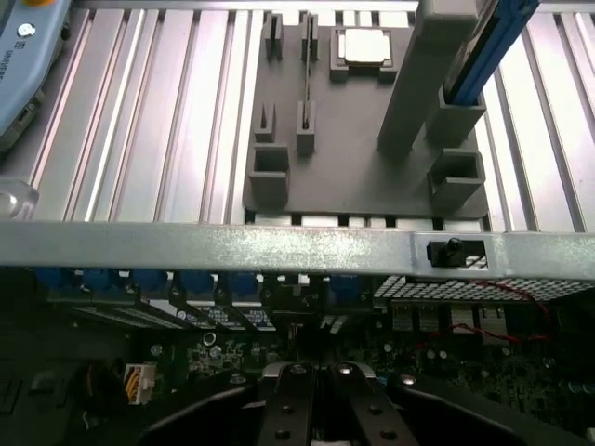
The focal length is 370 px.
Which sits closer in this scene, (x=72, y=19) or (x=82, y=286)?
(x=82, y=286)

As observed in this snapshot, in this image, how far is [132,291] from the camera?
0.524ft

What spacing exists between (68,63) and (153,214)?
0.683 feet

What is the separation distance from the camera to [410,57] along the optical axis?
0.758 ft

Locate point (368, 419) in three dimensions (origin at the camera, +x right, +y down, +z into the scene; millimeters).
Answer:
(16, 43, 82)

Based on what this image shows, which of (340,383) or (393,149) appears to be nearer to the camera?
(340,383)

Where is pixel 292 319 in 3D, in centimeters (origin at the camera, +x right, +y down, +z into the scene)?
(-0.2, 4.3, 17.2)

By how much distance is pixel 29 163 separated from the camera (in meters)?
0.33

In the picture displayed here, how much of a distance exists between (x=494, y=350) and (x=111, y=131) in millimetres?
375

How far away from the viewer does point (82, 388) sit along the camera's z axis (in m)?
0.19

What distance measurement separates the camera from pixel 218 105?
359 millimetres

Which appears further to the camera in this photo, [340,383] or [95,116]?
[95,116]

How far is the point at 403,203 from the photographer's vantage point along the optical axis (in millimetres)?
311

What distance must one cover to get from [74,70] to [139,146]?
0.13m

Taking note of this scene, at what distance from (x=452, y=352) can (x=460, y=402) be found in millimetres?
178

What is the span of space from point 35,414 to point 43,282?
0.07 metres

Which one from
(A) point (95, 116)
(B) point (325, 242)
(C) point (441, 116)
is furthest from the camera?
(A) point (95, 116)

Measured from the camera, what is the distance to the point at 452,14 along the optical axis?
0.646 feet

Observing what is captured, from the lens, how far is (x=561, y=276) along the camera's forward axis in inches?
4.64

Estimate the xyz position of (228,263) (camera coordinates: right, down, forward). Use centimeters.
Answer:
(-2.3, 1.2, 12.1)

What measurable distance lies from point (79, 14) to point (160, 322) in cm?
38.4

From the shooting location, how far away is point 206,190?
12.75 inches

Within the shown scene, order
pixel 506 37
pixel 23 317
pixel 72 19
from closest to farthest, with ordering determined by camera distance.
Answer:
pixel 23 317 < pixel 506 37 < pixel 72 19
